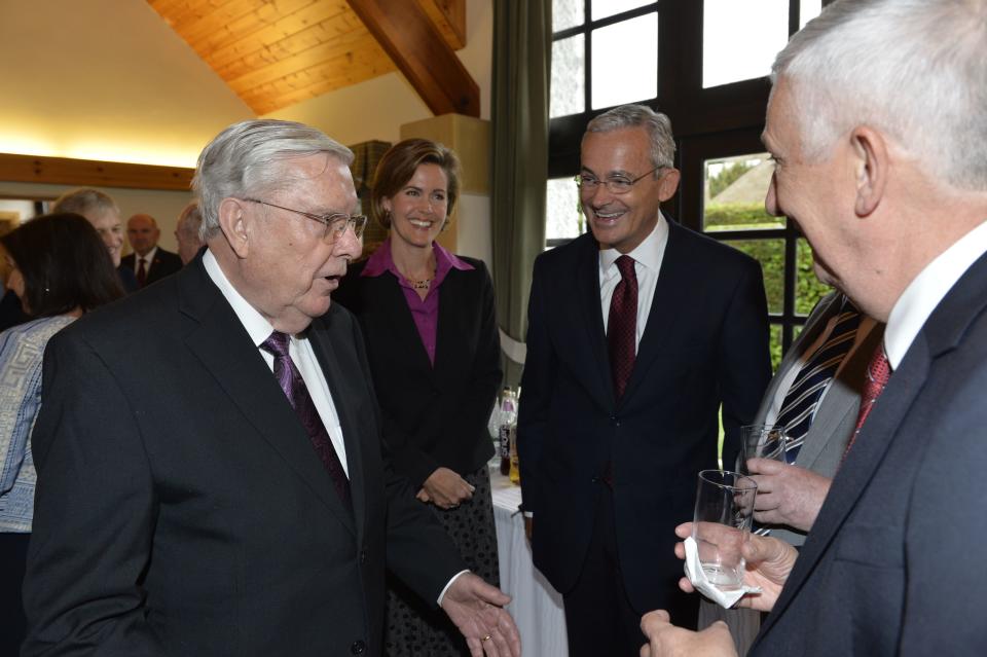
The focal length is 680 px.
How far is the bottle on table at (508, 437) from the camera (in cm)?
299.4
